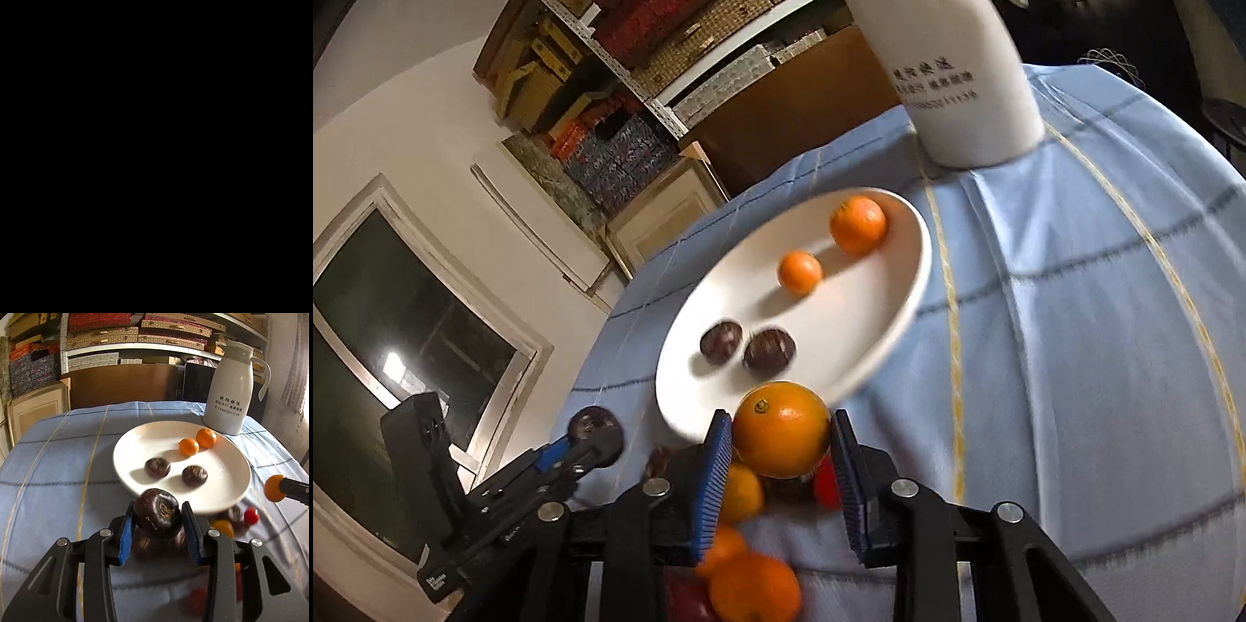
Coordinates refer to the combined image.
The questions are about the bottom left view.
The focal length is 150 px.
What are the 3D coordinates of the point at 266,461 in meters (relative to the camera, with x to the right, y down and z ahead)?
(0.312, -0.018, 0.320)

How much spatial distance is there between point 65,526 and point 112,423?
1.038 ft

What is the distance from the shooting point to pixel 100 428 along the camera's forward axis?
383mm

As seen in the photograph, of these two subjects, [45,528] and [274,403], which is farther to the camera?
[274,403]

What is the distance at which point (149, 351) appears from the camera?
882 millimetres

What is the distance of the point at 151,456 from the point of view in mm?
287

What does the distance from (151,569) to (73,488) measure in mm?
179

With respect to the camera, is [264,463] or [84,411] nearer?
[264,463]

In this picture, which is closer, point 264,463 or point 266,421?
point 264,463

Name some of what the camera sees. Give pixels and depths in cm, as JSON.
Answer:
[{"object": "dark brown round fruit", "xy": [158, 516], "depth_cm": 9.9}, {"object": "tall white thermos jug", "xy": [229, 391], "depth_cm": 33.0}, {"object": "white plate", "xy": [232, 489], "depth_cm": 22.5}, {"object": "blue checked cloth", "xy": [49, 469], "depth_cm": 24.9}]

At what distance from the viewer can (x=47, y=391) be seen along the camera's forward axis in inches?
29.99

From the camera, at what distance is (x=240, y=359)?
271 millimetres

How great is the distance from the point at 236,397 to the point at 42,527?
0.522 meters

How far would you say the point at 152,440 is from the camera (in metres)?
0.323

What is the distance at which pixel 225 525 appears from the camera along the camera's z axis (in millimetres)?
155

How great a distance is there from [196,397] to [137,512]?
118.5 centimetres

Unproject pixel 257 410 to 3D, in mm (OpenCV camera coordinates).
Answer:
(1063, -602, 1159)

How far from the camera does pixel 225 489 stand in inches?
9.06
